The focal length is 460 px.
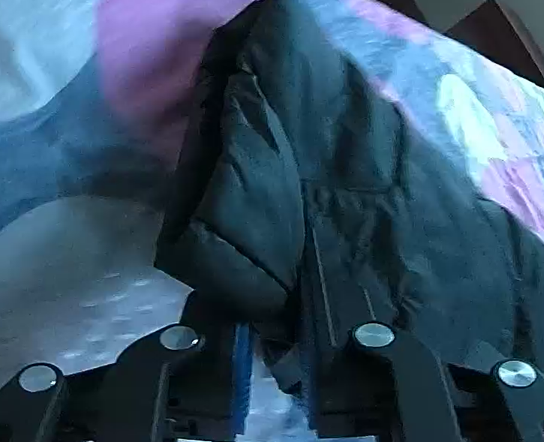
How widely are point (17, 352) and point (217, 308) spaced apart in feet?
0.175

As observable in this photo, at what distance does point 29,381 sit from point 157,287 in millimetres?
61

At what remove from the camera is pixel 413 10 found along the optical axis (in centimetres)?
182.8

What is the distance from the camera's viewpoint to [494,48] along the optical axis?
141.1 centimetres

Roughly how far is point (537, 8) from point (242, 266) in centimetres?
192.0

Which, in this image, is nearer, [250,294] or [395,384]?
[395,384]

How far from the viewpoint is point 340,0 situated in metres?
0.252

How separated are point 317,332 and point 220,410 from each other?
0.083 feet

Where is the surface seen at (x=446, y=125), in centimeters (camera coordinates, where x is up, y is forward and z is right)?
(5.8, 27.2, 11.1)

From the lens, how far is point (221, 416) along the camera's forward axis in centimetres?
7.1

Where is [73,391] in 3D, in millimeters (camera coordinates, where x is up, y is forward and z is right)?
(-32, 72, -34)

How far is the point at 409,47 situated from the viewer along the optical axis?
0.941 feet

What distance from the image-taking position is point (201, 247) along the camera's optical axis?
0.091 m

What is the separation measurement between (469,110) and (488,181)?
0.064 metres

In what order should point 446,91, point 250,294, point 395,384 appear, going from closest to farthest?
point 395,384 → point 250,294 → point 446,91

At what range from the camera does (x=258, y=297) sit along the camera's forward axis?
3.77 inches

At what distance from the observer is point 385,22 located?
0.279 metres

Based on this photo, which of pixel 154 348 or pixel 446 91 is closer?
pixel 154 348

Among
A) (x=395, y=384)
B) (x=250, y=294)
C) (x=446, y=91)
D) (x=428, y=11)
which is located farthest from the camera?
(x=428, y=11)

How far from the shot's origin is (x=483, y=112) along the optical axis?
33.6cm

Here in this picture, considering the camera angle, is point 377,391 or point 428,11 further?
point 428,11

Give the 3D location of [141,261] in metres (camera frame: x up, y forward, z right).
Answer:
(-0.012, 0.126, -0.037)

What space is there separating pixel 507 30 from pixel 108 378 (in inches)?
66.75
